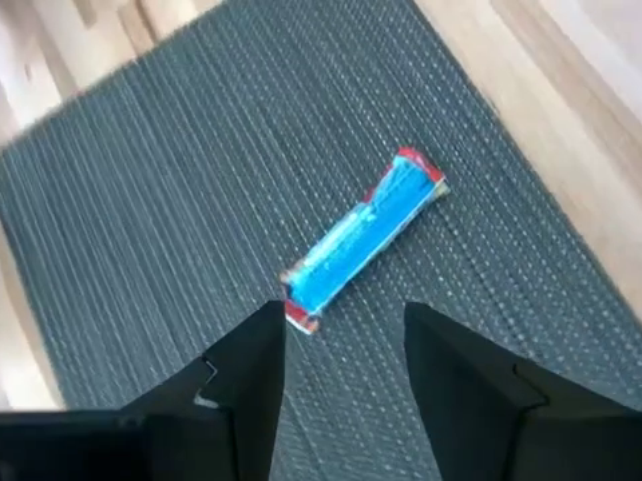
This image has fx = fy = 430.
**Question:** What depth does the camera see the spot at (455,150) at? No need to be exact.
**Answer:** I'd estimate 28 cm.

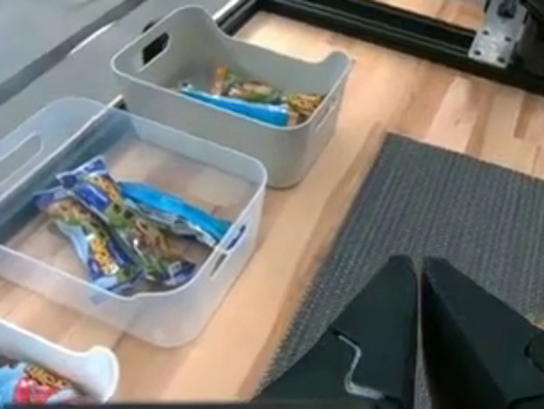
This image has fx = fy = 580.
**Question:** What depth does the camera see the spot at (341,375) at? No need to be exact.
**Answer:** I'd estimate 6 cm.

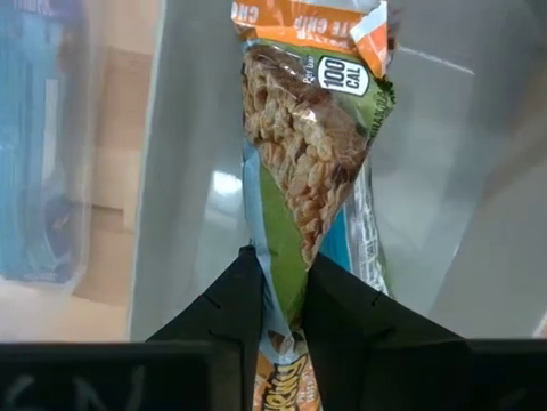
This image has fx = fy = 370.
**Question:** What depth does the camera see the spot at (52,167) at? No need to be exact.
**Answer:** I'd estimate 15 cm.

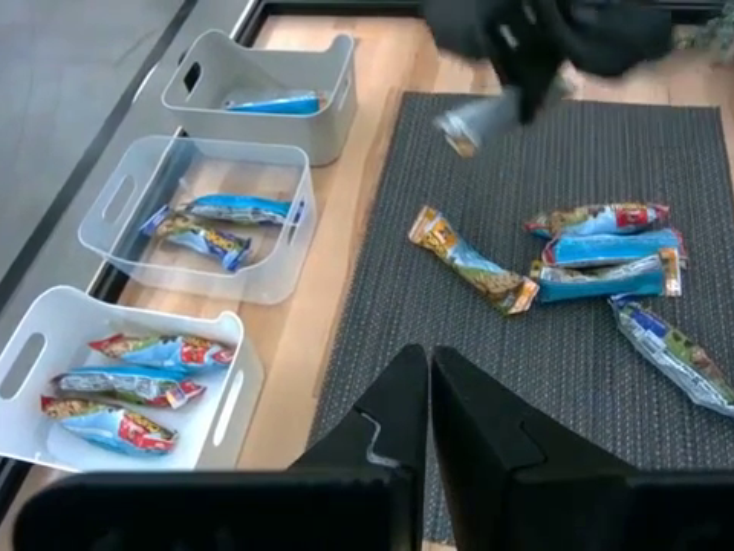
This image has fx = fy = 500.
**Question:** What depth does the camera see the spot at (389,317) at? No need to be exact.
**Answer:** I'd estimate 46 cm.

